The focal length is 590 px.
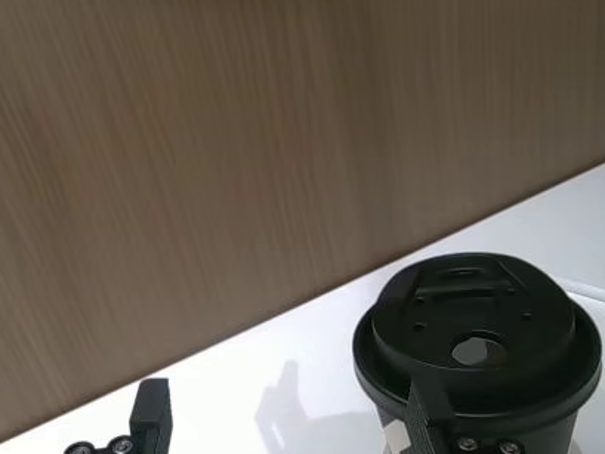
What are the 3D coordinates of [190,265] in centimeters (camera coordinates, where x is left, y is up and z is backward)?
(7.3, -2.5, -37.3)

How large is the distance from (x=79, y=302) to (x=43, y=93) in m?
0.123

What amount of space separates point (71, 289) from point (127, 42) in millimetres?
145

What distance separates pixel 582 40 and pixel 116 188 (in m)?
0.369

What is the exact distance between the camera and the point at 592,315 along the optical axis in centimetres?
37.1

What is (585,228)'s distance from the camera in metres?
0.458

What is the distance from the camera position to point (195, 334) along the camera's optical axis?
396mm

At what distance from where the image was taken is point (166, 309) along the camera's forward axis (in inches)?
14.80

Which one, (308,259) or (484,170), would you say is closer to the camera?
(308,259)

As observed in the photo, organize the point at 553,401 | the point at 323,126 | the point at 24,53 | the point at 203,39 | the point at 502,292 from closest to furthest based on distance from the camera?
the point at 553,401 < the point at 502,292 < the point at 24,53 < the point at 203,39 < the point at 323,126

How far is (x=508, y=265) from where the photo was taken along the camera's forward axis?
0.773 ft

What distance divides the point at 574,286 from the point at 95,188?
0.315m

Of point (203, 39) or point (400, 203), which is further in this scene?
point (400, 203)

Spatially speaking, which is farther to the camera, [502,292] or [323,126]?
[323,126]

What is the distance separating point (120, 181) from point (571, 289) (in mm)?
300

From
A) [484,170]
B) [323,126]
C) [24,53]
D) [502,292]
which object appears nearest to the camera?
[502,292]

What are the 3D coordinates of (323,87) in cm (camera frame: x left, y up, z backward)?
(-1.2, 8.6, -37.5)

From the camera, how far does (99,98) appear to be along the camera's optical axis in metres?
0.314

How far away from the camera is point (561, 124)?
0.493 meters

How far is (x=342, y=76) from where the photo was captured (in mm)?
379

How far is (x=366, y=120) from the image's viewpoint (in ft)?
1.306

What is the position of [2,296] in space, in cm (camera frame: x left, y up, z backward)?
(17.2, -3.9, -32.2)

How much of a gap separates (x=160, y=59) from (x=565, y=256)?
31.0 cm
